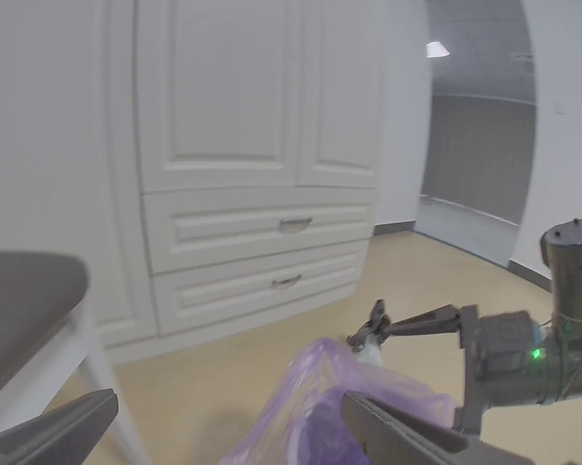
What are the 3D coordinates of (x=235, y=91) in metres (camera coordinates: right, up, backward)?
(-0.107, 0.314, -0.510)

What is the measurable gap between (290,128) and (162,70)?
0.330 m

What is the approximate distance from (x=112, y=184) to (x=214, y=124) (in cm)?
24.6

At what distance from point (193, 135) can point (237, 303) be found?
456 mm

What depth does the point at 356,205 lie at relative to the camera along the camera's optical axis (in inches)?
33.86

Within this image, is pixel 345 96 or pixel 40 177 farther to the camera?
pixel 345 96

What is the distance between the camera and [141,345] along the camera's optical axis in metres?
0.516

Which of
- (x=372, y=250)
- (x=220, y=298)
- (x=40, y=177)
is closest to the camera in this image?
(x=40, y=177)

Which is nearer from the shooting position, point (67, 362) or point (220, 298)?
point (67, 362)

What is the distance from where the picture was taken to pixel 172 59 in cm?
40.7

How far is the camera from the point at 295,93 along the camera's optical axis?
0.610m

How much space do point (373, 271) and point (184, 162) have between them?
3.743 ft

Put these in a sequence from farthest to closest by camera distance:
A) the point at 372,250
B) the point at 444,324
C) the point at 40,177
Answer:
the point at 372,250 > the point at 40,177 > the point at 444,324

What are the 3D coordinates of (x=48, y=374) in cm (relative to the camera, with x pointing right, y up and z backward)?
(-17.4, -10.1, -10.5)

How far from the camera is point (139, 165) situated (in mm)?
421

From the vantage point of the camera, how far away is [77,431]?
4.0 centimetres

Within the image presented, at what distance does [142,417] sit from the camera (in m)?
0.373

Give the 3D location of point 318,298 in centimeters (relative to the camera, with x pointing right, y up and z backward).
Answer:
(10.8, -24.2, -91.2)

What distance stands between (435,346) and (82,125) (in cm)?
115.1

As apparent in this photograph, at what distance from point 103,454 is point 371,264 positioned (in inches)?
56.76

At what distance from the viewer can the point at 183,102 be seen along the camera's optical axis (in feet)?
1.458

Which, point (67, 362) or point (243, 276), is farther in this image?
point (243, 276)

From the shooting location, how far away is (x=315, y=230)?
0.770 metres
